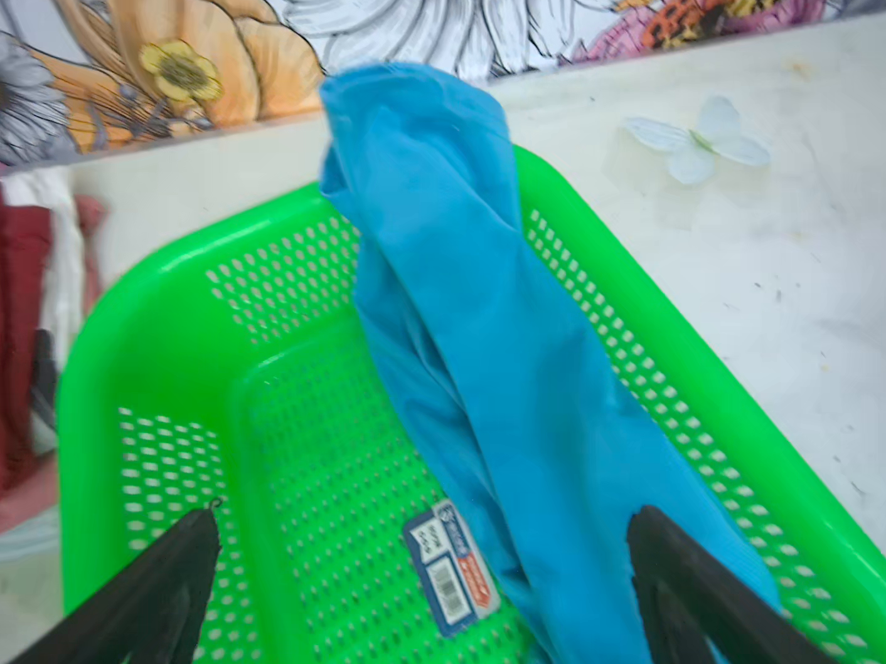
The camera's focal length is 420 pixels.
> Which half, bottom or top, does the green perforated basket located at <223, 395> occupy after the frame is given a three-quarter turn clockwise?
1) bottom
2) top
1
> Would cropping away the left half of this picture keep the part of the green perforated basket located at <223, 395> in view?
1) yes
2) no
2
